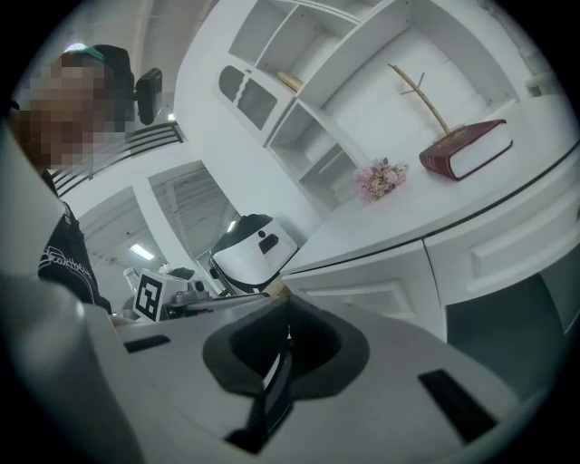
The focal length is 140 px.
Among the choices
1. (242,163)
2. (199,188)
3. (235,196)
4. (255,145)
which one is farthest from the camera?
(199,188)

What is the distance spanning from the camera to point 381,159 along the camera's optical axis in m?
0.358

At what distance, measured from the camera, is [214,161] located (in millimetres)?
1465

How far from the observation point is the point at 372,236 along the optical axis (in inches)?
9.07

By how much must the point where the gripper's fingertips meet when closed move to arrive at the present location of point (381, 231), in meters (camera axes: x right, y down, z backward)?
(0.172, -0.051, -0.113)

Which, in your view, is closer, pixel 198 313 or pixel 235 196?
pixel 198 313

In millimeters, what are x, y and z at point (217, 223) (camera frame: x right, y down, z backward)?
(-2613, -248, -4635)

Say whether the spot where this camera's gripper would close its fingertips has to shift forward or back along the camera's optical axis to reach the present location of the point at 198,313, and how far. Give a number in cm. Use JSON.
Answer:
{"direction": "forward", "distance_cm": 2.6}

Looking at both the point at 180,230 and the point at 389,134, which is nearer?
the point at 389,134

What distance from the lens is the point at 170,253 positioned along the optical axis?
1.113 meters

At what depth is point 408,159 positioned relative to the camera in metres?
0.482

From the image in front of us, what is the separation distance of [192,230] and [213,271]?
3.488 meters

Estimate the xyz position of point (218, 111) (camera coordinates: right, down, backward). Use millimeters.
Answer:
(-725, -1216, -1039)

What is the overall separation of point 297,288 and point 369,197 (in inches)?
14.25

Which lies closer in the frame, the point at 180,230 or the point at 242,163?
the point at 242,163

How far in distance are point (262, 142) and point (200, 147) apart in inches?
60.97

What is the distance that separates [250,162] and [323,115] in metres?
0.818

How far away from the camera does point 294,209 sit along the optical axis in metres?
1.102

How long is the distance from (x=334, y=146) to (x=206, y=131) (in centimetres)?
168.3

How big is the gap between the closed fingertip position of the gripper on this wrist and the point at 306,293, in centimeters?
31.0

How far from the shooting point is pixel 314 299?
37.0 centimetres

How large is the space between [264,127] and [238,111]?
8.99 inches

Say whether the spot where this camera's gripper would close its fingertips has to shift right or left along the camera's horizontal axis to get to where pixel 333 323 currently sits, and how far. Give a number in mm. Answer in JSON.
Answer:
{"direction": "right", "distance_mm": 31}

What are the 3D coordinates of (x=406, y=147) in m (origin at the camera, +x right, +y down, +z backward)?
(0.539, -0.385, -0.463)

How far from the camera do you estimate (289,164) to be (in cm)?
66.5

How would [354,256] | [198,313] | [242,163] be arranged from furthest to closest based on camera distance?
[242,163] → [354,256] → [198,313]

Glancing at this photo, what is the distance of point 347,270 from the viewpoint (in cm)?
24.6
